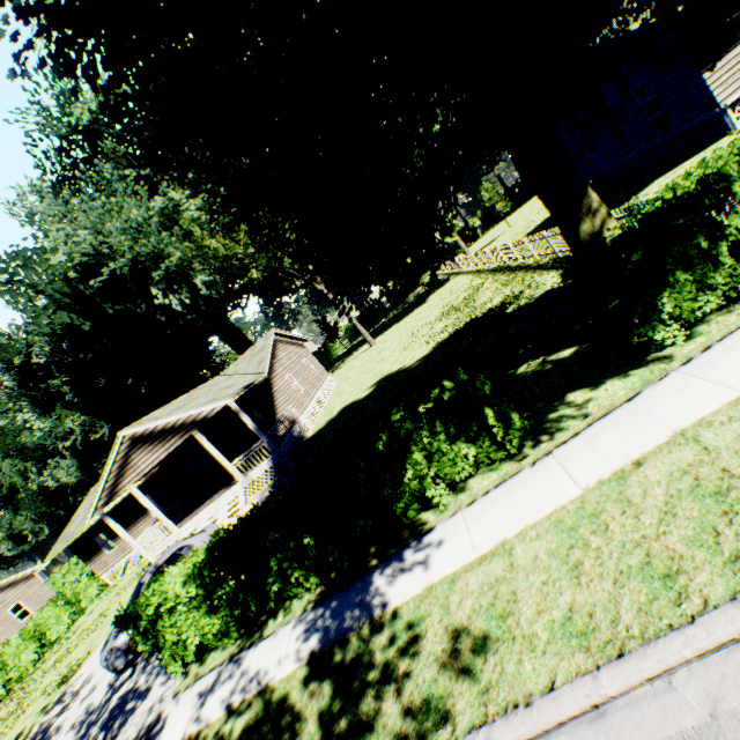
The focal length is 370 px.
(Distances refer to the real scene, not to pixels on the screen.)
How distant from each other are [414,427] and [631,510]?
3.40 metres

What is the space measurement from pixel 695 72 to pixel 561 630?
18950mm

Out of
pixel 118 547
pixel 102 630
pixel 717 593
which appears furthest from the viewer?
pixel 118 547

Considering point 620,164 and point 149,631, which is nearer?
point 149,631

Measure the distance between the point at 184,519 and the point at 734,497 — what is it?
81.3ft

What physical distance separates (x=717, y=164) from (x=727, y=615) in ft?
21.2

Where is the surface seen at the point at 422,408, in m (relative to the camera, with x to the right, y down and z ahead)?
(0.96, 0.71, 6.78)

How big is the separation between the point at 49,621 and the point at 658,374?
116 feet

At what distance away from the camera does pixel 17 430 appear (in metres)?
55.1

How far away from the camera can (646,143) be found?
56.0 feet

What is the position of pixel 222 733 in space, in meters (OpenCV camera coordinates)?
(-2.40, 5.91, 6.01)

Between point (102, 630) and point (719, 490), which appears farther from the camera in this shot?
point (102, 630)

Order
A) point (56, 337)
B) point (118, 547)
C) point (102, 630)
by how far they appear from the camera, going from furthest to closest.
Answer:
point (56, 337), point (118, 547), point (102, 630)

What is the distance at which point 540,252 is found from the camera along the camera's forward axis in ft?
57.8

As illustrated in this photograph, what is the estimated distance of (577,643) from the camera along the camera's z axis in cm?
359

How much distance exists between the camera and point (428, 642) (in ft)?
15.6

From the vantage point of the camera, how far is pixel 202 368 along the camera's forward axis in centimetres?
4944

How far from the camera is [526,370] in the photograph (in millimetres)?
9359

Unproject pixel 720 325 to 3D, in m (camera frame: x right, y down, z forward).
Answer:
(5.62, -0.71, 5.93)

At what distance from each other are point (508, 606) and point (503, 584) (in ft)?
1.00

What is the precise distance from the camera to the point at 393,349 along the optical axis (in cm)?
2666

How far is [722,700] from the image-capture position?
9.04 feet

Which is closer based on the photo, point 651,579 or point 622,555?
point 651,579
